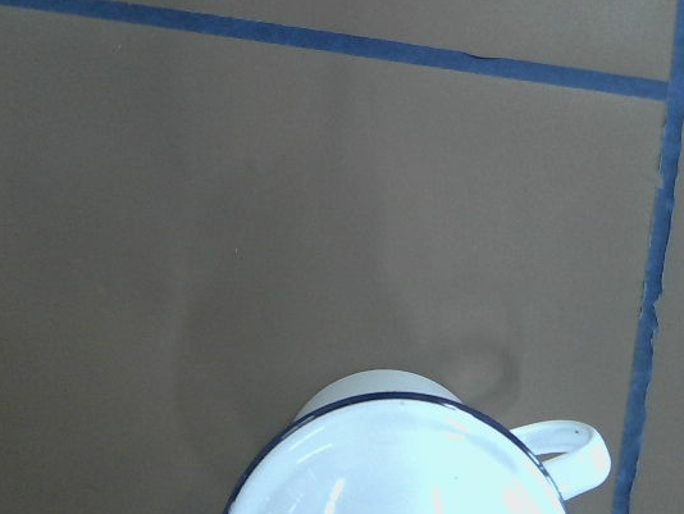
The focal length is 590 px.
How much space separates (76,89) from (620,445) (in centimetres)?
30.9

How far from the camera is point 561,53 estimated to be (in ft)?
0.925

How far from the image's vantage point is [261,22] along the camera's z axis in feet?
0.945

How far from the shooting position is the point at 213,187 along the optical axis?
0.285 metres

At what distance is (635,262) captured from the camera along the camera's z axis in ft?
0.908

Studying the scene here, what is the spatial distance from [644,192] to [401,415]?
18.3 cm

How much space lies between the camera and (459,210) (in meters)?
0.281

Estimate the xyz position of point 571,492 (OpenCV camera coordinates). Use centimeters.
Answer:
(7.8, 8.0, 19.9)

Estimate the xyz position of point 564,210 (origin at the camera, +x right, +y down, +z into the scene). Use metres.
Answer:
(0.105, -0.022, 0.279)

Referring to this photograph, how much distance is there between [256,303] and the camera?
0.282 meters

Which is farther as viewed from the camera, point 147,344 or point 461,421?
point 147,344

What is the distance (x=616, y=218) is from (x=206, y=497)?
0.232 metres

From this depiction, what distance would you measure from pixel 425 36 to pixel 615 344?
172 mm

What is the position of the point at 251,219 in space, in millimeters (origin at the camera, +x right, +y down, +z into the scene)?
(-43, -18, 284)

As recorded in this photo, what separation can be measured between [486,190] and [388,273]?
61 millimetres

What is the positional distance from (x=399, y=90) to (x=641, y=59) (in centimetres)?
11.7

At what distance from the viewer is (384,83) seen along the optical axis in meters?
0.285

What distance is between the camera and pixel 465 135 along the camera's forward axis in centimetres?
28.2

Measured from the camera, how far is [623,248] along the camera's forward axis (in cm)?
27.7

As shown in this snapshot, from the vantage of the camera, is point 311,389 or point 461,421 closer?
point 461,421

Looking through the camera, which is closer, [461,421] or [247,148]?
[461,421]
